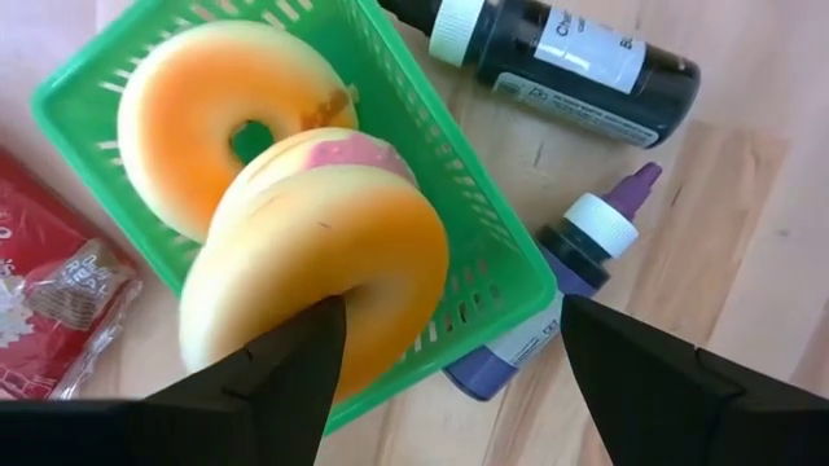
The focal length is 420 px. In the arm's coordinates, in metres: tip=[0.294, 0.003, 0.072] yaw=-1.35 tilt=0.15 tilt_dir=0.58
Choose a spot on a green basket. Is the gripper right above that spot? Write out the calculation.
Green basket: at (501, 282)
Spot straight below the gripper: (451, 241)
Gap right in the picture ≈ 0.017 m
Gap up in the picture ≈ -0.005 m
Picture right, in the arm's axes = (cos(yaw), sin(yaw)) = (cos(-1.35), sin(-1.35)) = (0.219, -0.976)
Picture up, in the arm's axes = (-sin(yaw), cos(yaw)) = (0.976, 0.219)
Move = gap right × picture right + gap up × picture up = 0.017 × (0.219, -0.976) + (-0.005) × (0.976, 0.219) = (-0.001, -0.018) m
Target = tip + move = (0.294, 0.003) + (-0.001, -0.018) = (0.293, -0.015) m
Distance to move = √((-0.001)² + (-0.018)²) = 0.018 m
Lined up (within 0.02 m)? 0.018 < 0.02, so yes
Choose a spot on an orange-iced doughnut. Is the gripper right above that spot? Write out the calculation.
Orange-iced doughnut: at (334, 233)
Spot straight below the gripper: (451, 241)
Gap right in the picture ≈ -0.028 m
Gap up in the picture ≈ 0.023 m
Picture right, in the arm's axes = (cos(yaw), sin(yaw)) = (cos(-1.35), sin(-1.35)) = (0.219, -0.976)
Picture up, in the arm's axes = (-sin(yaw), cos(yaw)) = (0.976, 0.219)
Move = gap right × picture right + gap up × picture up = -0.028 × (0.219, -0.976) + 0.023 × (0.976, 0.219) = (0.016, 0.032) m
Target = tip + move = (0.294, 0.003) + (0.016, 0.032) = (0.310, 0.035) m
Distance to move = √(0.016² + 0.032²) = 0.036 m
Lined up (within 0.02 m)? 0.036 ≥ 0.02, so no
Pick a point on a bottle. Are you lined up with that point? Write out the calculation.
Bottle: at (597, 78)
Spot straight below the gripper: (451, 241)
Gap right in the picture ≈ 0.049 m
Gap up in the picture ≈ 0.064 m
Picture right, in the arm's axes = (cos(yaw), sin(yaw)) = (cos(-1.35), sin(-1.35)) = (0.219, -0.976)
Picture up, in the arm's axes = (-sin(yaw), cos(yaw)) = (0.976, 0.219)
Move = gap right × picture right + gap up × picture up = 0.049 × (0.219, -0.976) + 0.064 × (0.976, 0.219) = (0.073, -0.034) m
Target = tip + move = (0.294, 0.003) + (0.073, -0.034) = (0.367, -0.031) m
Distance to move = √(0.073² + (-0.034)²) = 0.081 m
Lined up (within 0.02 m)? 0.081 ≥ 0.02, so no
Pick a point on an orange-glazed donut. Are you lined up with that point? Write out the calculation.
Orange-glazed donut: at (235, 73)
Spot straight below the gripper: (451, 241)
Gap right in the picture ≈ -0.066 m
Gap up in the picture ≈ 0.064 m
Picture right, in the arm's axes = (cos(yaw), sin(yaw)) = (cos(-1.35), sin(-1.35)) = (0.219, -0.976)
Picture up, in the arm's axes = (-sin(yaw), cos(yaw)) = (0.976, 0.219)
Move = gap right × picture right + gap up × picture up = -0.066 × (0.219, -0.976) + 0.064 × (0.976, 0.219) = (0.048, 0.078) m
Target = tip + move = (0.294, 0.003) + (0.048, 0.078) = (0.342, 0.081) m
Distance to move = √(0.048² + 0.078²) = 0.092 m
Lined up (within 0.02 m)? 0.092 ≥ 0.02, so no
